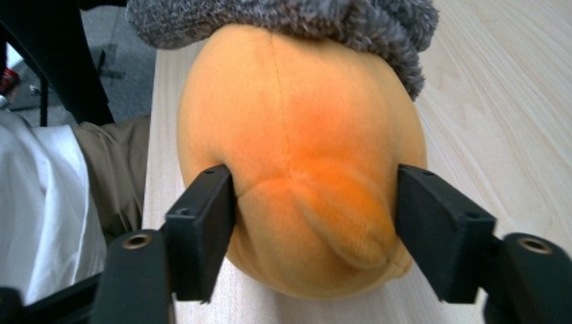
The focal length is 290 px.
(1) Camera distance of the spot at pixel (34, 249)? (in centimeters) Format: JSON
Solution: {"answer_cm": 23}
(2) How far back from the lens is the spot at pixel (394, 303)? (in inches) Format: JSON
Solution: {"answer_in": 6}
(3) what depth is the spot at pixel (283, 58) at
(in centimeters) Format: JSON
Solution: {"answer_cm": 9}
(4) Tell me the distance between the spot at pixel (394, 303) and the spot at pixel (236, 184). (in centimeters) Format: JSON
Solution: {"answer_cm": 12}
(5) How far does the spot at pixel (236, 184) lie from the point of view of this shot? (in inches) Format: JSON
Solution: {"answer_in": 3}
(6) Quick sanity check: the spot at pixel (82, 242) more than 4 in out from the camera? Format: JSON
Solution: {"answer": true}
